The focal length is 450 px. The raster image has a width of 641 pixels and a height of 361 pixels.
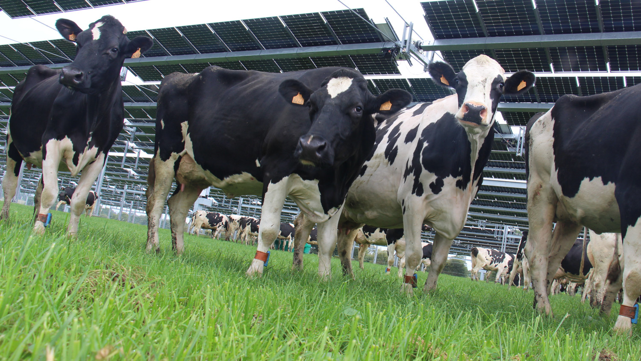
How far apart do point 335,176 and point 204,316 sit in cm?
246

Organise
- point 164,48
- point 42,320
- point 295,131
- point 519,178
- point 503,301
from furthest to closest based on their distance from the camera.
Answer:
point 519,178 → point 164,48 → point 503,301 → point 295,131 → point 42,320

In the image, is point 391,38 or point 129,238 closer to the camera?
point 129,238

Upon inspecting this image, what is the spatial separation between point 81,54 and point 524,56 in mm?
8084

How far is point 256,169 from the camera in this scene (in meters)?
4.28

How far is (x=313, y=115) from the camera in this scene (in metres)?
3.84

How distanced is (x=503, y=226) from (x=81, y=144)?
96.3 feet

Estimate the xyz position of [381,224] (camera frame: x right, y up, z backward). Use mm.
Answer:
(774, -562, -5750)

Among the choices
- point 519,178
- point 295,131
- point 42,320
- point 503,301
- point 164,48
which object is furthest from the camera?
point 519,178

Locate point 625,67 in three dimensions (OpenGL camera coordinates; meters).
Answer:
(6.03, 2.22, -8.94)

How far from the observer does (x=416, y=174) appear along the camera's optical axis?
455 cm

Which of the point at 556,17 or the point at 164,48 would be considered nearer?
the point at 556,17

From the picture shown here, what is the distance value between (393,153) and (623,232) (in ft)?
8.12

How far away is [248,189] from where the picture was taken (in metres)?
4.74

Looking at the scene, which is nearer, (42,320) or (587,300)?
(42,320)

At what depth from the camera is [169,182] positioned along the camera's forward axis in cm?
518

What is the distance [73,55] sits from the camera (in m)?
13.3

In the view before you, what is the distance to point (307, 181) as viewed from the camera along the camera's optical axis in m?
3.88

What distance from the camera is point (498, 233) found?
3073 centimetres

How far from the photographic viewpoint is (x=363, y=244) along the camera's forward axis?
16594 millimetres

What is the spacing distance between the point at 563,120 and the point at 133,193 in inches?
1606

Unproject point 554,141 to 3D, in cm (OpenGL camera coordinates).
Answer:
(215, 36, -417)

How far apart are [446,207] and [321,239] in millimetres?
1253
